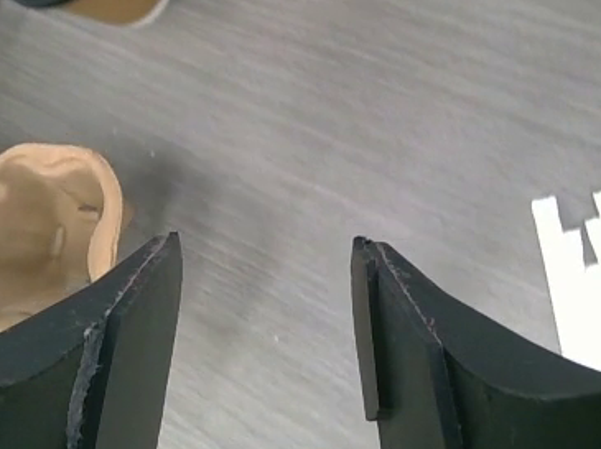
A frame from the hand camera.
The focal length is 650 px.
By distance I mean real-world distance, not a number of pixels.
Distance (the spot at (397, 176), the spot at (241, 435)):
182 mm
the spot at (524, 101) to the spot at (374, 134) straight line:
84 mm
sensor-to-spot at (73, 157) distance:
332 mm
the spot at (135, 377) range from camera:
105 mm
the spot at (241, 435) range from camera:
399 mm
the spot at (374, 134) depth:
374 mm
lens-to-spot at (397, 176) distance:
370 mm
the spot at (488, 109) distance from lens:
354 mm
